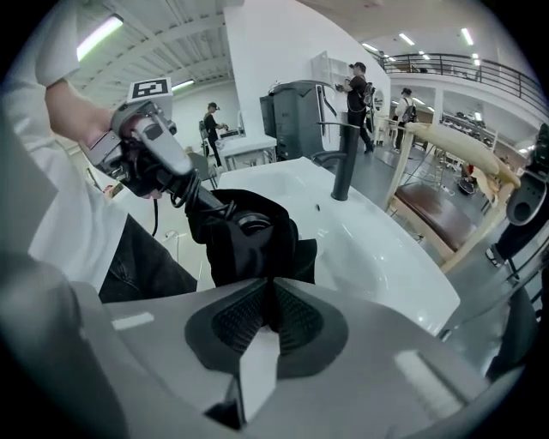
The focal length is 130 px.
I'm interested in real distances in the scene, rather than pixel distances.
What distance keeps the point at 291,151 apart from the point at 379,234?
1.557 metres

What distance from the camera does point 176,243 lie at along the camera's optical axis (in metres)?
1.418

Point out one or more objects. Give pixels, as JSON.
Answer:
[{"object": "hair dryer", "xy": [247, 224]}, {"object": "upper-level railing", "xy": [463, 62]}]

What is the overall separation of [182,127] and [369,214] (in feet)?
15.431

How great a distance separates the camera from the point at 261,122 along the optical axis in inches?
62.52

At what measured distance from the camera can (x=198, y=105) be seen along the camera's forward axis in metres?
2.763

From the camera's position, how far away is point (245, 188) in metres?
0.522

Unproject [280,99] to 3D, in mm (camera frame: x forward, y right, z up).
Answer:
(1228, 113, 1365)

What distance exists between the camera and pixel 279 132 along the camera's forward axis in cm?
154.3

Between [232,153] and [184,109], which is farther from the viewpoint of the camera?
[184,109]

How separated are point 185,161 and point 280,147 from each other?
1.744 m

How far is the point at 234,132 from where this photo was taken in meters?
2.187

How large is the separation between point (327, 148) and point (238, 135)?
1530 mm

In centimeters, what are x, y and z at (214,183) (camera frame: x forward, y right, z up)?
(206.0, -95.4, 55.2)

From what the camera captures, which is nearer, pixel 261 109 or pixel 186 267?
pixel 186 267

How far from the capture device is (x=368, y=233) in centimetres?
23.0

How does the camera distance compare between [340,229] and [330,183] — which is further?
[330,183]

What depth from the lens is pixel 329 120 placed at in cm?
126.9
